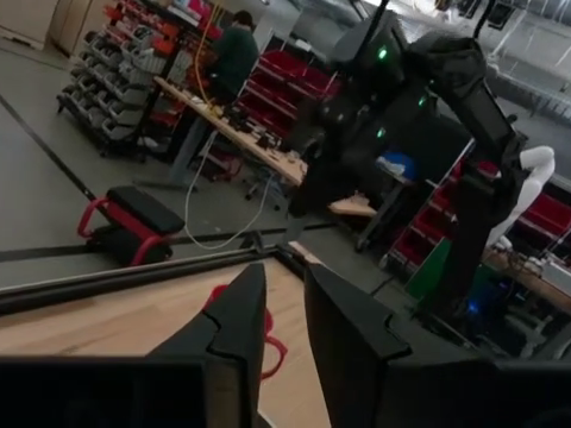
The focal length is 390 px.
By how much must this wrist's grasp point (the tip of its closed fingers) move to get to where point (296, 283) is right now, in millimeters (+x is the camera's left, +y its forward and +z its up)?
(-22, 739, -133)

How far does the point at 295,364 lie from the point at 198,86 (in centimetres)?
288.4

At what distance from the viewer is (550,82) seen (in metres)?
3.773

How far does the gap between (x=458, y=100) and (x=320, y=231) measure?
13.034 ft

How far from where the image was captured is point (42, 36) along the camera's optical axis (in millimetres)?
4525

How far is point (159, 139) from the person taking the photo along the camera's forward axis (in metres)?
3.607

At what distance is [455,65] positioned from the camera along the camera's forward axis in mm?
429

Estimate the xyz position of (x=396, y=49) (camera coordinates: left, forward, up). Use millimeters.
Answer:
(-115, 415, 172)

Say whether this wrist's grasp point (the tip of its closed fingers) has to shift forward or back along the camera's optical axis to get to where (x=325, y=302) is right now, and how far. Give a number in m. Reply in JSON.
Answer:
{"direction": "back", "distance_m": 0.026}

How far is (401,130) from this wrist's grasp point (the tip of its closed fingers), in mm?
382

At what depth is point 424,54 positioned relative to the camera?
0.433 metres

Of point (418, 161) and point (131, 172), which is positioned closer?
point (131, 172)

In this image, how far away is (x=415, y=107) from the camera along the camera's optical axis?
0.450 m

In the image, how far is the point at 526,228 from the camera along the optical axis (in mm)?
3578

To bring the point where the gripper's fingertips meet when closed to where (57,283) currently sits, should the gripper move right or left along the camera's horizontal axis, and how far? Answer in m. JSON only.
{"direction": "left", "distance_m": 0.273}

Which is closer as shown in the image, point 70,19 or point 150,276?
point 150,276

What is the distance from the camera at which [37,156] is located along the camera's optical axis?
2524 mm

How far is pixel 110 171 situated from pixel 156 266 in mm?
2657

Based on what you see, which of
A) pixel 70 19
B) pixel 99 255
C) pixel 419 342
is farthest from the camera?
pixel 70 19

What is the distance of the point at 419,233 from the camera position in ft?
13.368

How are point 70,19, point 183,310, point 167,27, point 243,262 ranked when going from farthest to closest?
point 70,19 > point 167,27 > point 243,262 > point 183,310

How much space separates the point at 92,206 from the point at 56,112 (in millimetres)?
2000

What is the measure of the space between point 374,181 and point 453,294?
0.377 meters

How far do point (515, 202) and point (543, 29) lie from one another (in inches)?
158.82

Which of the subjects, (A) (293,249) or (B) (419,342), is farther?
(A) (293,249)

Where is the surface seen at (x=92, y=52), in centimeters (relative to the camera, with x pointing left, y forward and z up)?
(170.2, 324.9, 141.9)

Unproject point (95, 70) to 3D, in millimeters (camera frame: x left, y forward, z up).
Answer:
(1645, 3203, 1242)
